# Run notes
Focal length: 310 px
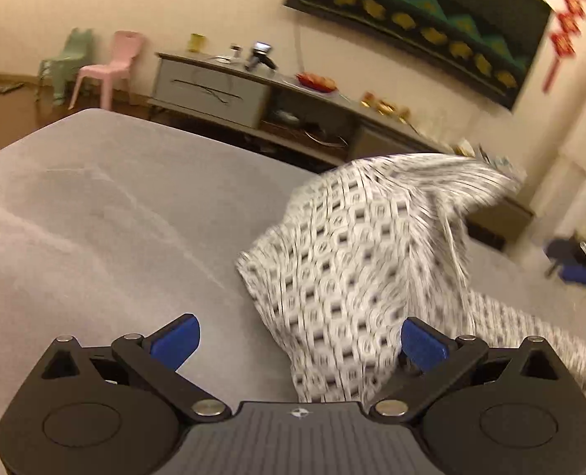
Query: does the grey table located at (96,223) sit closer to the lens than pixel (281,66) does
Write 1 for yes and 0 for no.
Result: 1
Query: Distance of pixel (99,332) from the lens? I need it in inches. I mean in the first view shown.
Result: about 7.7 inches
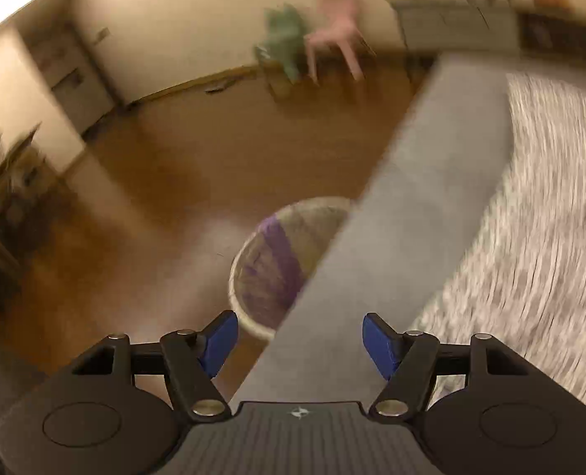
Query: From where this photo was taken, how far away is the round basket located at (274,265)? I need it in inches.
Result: about 24.1 inches
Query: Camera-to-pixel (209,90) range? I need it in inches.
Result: about 98.2 inches
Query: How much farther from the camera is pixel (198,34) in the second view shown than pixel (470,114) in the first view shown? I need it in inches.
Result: 29.6 inches
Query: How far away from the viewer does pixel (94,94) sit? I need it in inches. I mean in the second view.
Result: about 127.4 inches
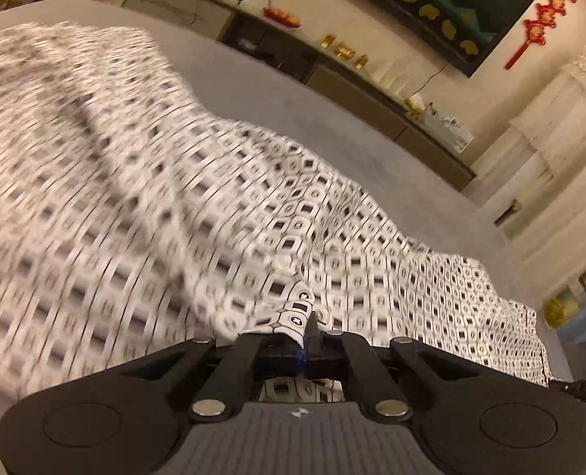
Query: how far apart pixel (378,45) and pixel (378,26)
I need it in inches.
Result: about 4.6 inches
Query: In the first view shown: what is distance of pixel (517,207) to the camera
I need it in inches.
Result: about 57.1 inches
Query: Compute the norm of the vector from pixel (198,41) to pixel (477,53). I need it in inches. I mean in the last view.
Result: about 69.2 inches
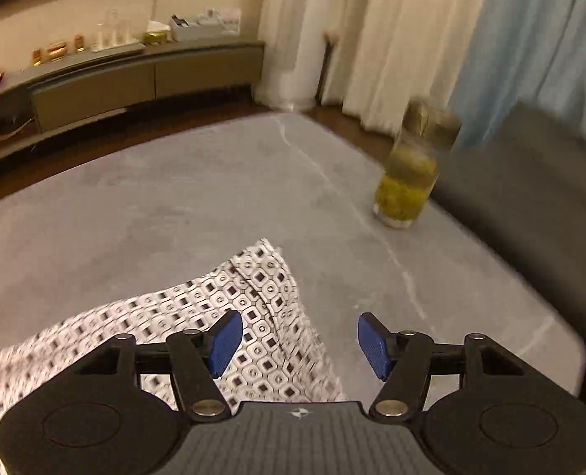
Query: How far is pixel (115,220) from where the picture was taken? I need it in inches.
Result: about 12.8 inches
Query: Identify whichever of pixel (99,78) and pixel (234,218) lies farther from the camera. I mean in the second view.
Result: pixel (99,78)
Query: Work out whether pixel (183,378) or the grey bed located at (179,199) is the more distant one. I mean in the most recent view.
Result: the grey bed located at (179,199)
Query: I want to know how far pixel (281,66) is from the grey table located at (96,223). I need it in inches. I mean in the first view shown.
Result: about 65.1 inches
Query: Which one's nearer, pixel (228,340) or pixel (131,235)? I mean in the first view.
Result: pixel (228,340)
